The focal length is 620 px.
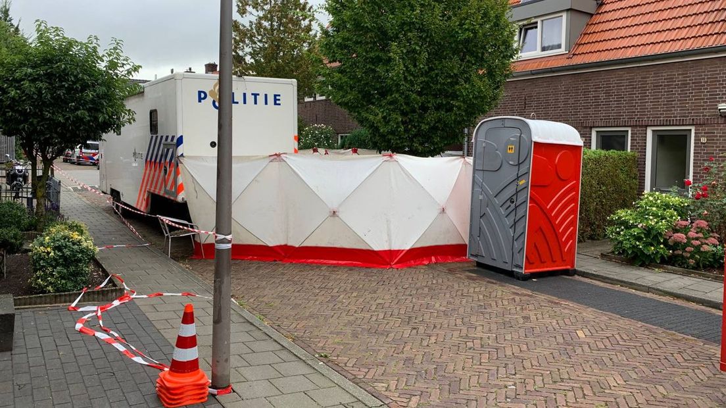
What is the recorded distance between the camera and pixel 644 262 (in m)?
9.68

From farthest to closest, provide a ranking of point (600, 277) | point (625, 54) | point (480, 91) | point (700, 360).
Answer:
point (625, 54) → point (480, 91) → point (600, 277) → point (700, 360)

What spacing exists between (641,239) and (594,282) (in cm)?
135

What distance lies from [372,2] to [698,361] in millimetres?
8144

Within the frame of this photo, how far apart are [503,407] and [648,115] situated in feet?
33.0

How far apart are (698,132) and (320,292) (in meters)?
8.48

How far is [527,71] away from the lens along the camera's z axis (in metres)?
15.1

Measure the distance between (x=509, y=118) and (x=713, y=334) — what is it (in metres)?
3.95

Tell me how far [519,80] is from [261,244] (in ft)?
28.7

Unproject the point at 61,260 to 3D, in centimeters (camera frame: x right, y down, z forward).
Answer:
(-338, 64, 690)

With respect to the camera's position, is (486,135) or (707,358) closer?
(707,358)

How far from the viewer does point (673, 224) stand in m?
9.61

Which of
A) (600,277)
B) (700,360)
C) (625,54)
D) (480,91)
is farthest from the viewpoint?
(625,54)

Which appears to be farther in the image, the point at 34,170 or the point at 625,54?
the point at 625,54

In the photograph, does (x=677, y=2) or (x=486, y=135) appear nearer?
(x=486, y=135)

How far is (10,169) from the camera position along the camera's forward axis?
16.5 metres

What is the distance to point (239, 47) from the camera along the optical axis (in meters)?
21.6

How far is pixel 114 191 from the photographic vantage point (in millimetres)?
15750

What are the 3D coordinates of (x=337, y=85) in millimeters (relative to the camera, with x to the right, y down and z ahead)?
(-507, -2306, 12023)

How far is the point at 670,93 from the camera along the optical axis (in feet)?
40.5

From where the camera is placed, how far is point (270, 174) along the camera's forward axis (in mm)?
9812

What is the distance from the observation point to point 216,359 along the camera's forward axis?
4578mm

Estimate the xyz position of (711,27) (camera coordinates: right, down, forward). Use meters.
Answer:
(6.74, -3.40, 11.90)
